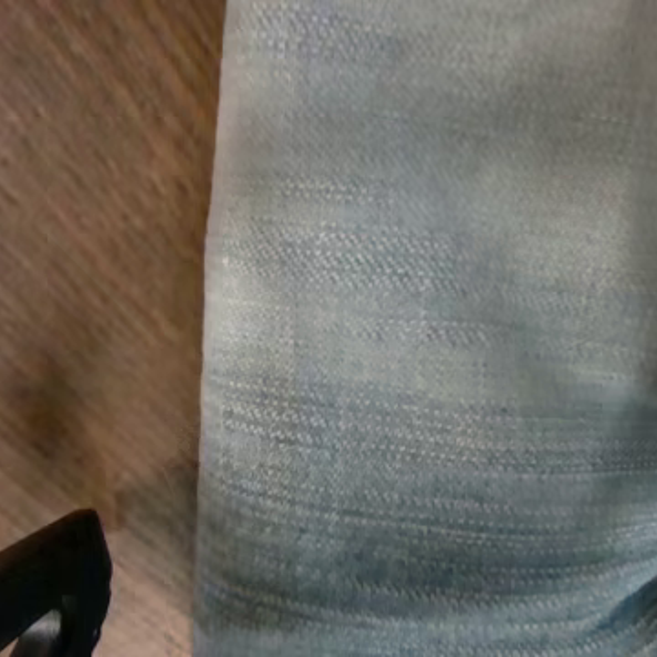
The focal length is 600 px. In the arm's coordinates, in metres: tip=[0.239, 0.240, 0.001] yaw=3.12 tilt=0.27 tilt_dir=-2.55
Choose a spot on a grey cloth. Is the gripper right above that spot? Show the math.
Grey cloth: pixel (594, 311)
Where the gripper would land: (393, 539)
Gap right in the picture ≈ 0.026 m
Gap up in the picture ≈ 0.039 m
Picture right, in the arm's axes = (cos(yaw), sin(yaw)) = (cos(3.12), sin(3.12)) = (-1.000, 0.022)
Picture up, in the arm's axes = (-sin(yaw), cos(yaw)) = (-0.022, -1.000)
Move = gap right × picture right + gap up × picture up = 0.026 × (-1.000, 0.022) + 0.039 × (-0.022, -1.000) = (-0.027, -0.038) m
Target = tip + move = (0.239, 0.240) + (-0.027, -0.038) = (0.212, 0.202) m
Length of the move = √((-0.027)² + (-0.038)²) = 0.047 m
Lined up (within 0.02 m)? 0.047 ≥ 0.02, so no
